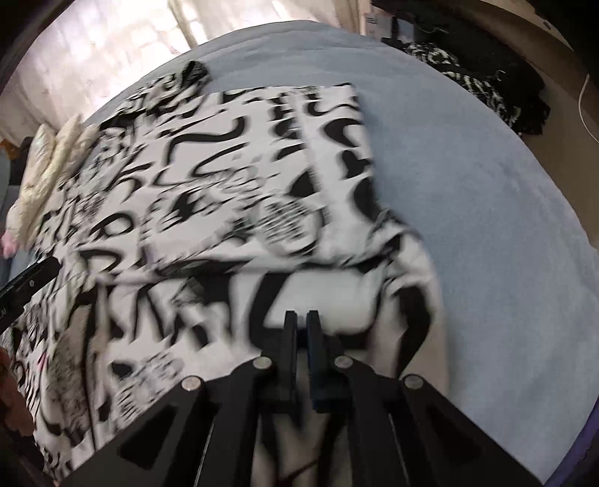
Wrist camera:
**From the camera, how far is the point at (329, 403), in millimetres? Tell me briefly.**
The depth of the point at (329, 403) is 62 millimetres.

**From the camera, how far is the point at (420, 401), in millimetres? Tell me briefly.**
The depth of the point at (420, 401) is 53 millimetres.

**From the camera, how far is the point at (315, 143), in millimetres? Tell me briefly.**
The depth of the point at (315, 143) is 185 millimetres.

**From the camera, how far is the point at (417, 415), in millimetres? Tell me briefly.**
The depth of the point at (417, 415) is 48 millimetres.

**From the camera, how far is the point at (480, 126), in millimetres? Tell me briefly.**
The depth of the point at (480, 126) is 198 millimetres.

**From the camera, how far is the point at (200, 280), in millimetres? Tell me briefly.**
The depth of the point at (200, 280) is 149 millimetres.

